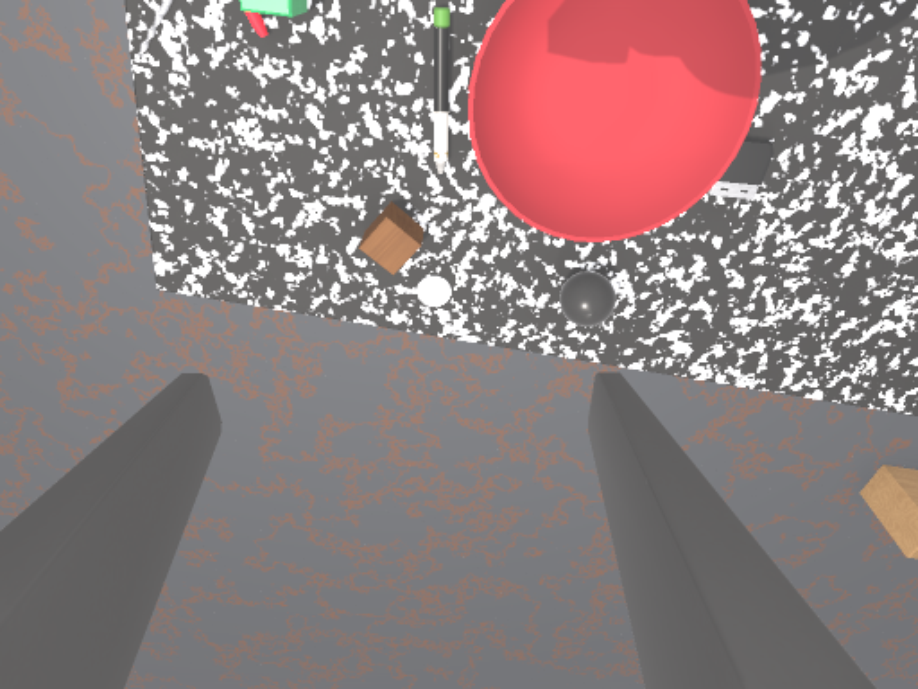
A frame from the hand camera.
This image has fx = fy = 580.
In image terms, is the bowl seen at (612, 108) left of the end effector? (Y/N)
N.

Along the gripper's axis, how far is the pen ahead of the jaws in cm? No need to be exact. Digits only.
29

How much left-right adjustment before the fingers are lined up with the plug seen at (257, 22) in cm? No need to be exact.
left: 10

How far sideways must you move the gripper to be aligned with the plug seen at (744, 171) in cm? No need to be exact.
right: 20

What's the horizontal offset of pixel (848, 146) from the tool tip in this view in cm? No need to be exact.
right: 27

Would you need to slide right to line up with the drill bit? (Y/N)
N.

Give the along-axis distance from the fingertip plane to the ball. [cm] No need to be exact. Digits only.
26

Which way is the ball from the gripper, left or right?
right

